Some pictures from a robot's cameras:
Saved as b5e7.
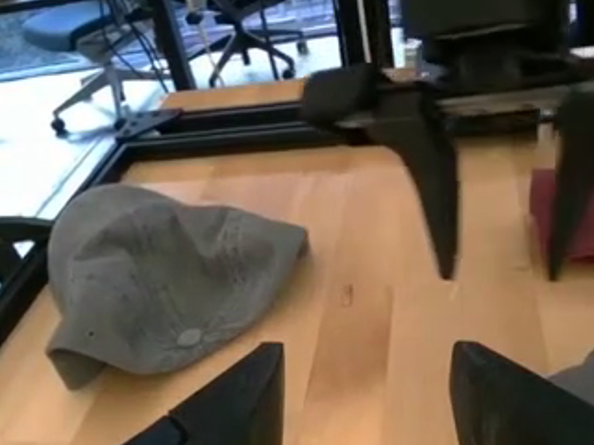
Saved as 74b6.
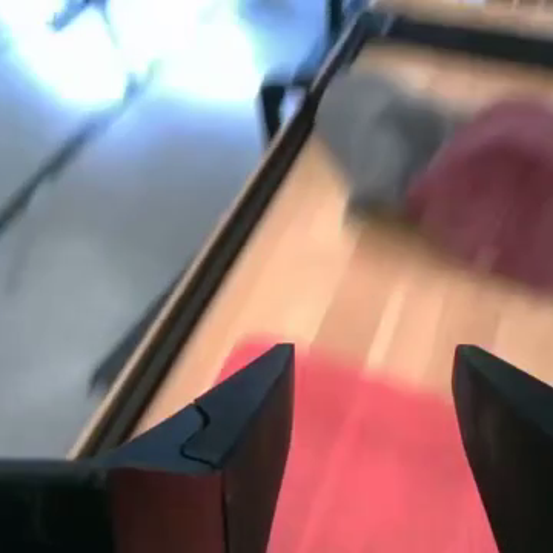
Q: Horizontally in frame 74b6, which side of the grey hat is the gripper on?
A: Left
